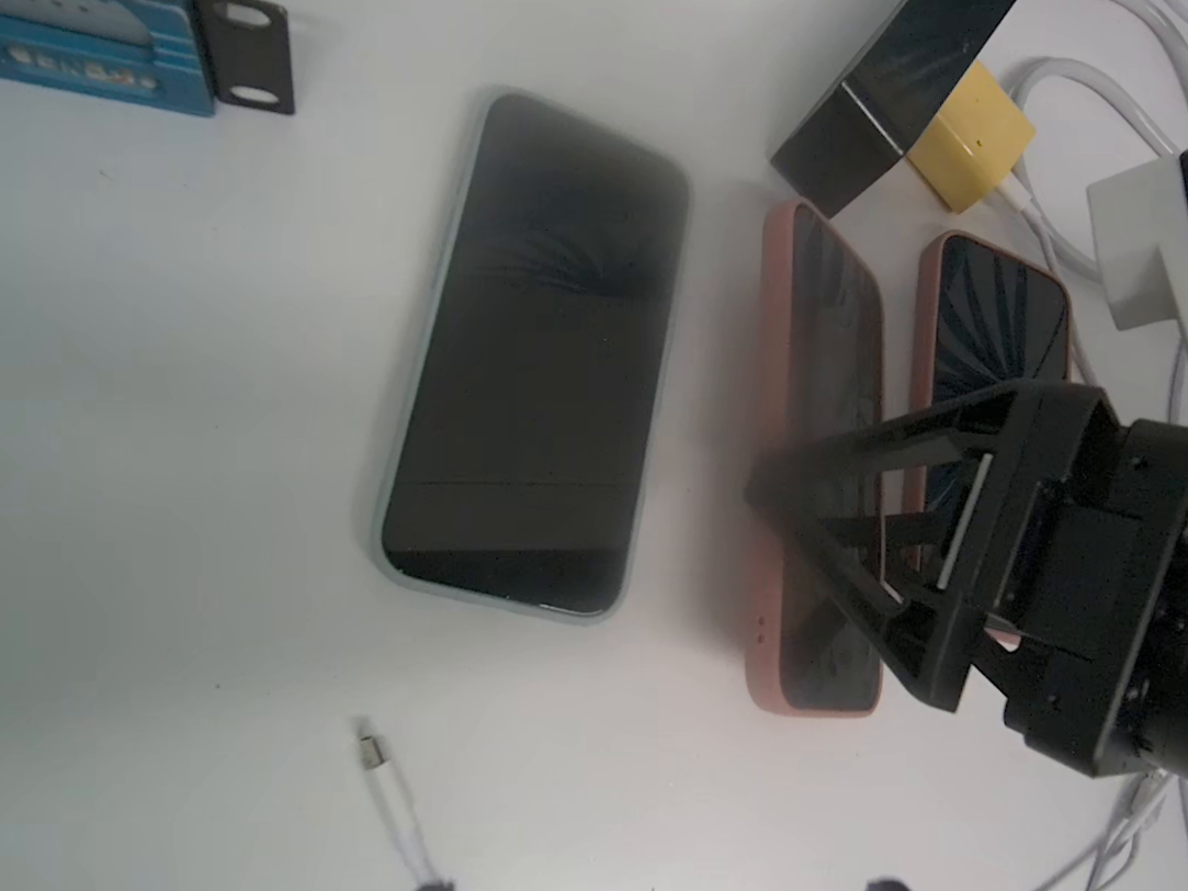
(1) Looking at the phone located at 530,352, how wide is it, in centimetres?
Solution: Close to 7.2 centimetres.
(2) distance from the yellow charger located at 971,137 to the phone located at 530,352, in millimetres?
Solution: Roughly 195 millimetres.
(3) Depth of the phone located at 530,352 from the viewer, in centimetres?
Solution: 21.8 centimetres or so.
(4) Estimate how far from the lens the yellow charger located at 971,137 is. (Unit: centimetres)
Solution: Its depth is about 28.5 centimetres.
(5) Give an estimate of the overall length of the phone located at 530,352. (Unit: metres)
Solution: Around 0.145 metres, longest side.
